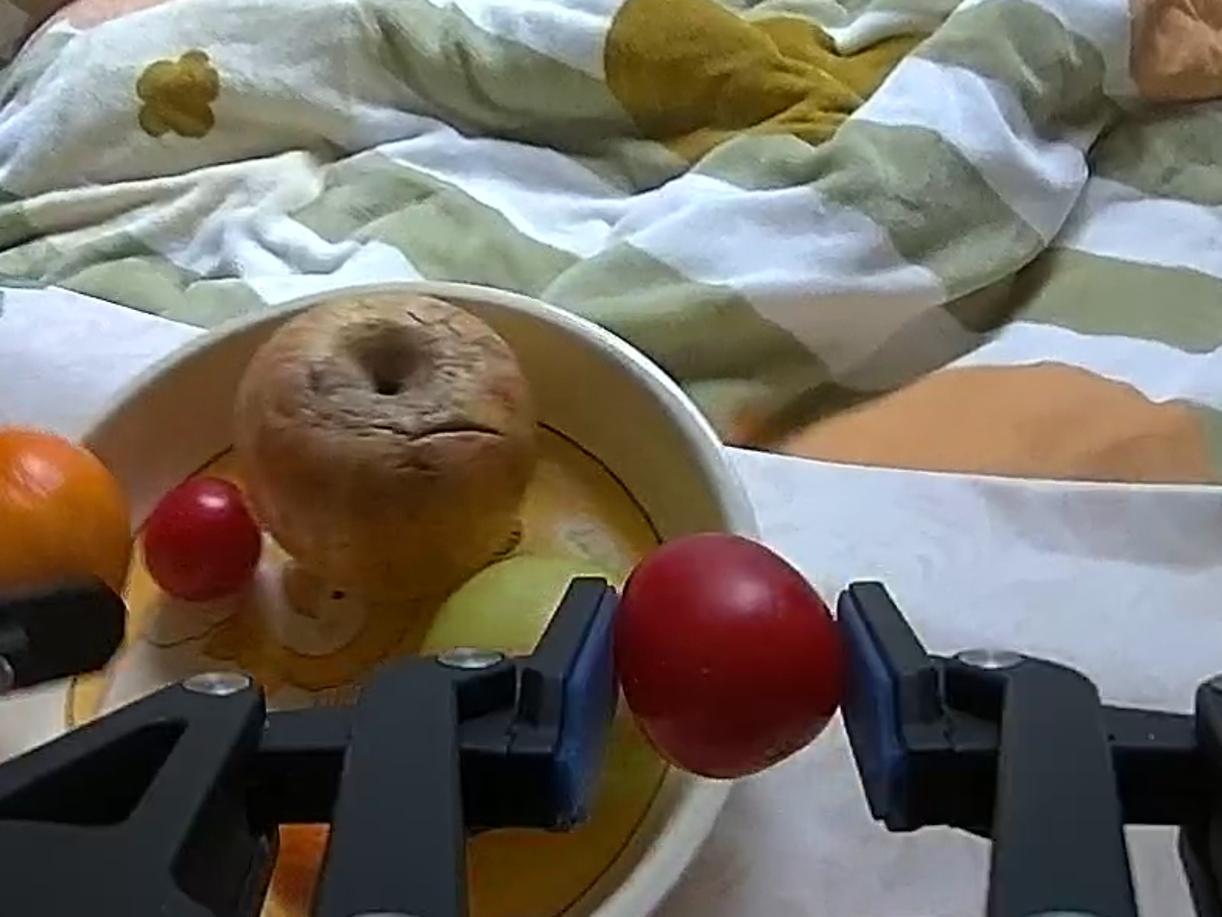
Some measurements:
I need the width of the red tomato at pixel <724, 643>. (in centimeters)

2.6 cm

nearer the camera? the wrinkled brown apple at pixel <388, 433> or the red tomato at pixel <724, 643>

the red tomato

